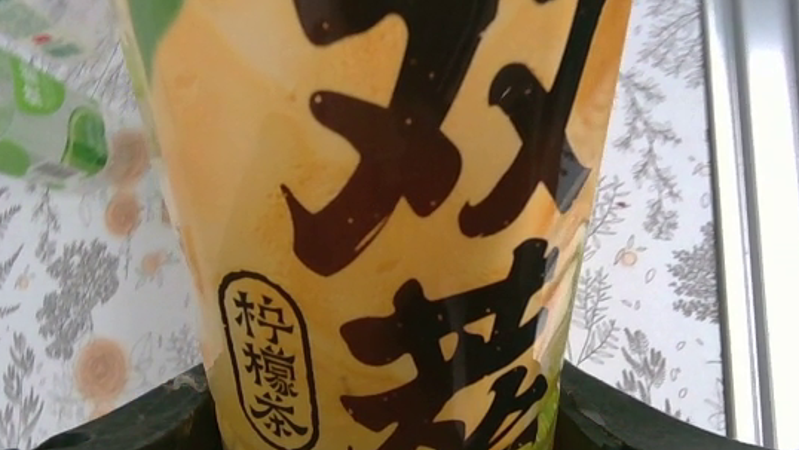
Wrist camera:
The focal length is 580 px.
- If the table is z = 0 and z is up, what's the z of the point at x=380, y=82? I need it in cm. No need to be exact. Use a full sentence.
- Relative to the table, the height of the point at x=380, y=82 is 29 cm.
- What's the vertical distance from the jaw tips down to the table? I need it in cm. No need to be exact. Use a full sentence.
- The fingertips are 19 cm off the table.
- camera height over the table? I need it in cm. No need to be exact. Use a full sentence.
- The camera is 34 cm above the table.
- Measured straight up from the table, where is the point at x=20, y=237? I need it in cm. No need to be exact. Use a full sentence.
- Measured up from the table, the point at x=20, y=237 is at 0 cm.
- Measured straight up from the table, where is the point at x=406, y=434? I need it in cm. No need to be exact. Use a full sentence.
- Relative to the table, the height of the point at x=406, y=434 is 27 cm.
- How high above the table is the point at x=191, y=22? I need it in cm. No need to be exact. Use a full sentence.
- The point at x=191, y=22 is 30 cm above the table.
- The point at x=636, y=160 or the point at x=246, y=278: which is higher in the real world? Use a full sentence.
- Of the point at x=636, y=160 and the point at x=246, y=278, the point at x=246, y=278 is higher.
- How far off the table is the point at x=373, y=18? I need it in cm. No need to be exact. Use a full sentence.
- Measured up from the table, the point at x=373, y=18 is at 30 cm.
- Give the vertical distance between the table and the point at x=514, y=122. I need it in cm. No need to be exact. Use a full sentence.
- Relative to the table, the height of the point at x=514, y=122 is 29 cm.
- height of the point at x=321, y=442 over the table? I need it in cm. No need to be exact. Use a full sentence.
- The point at x=321, y=442 is 27 cm above the table.
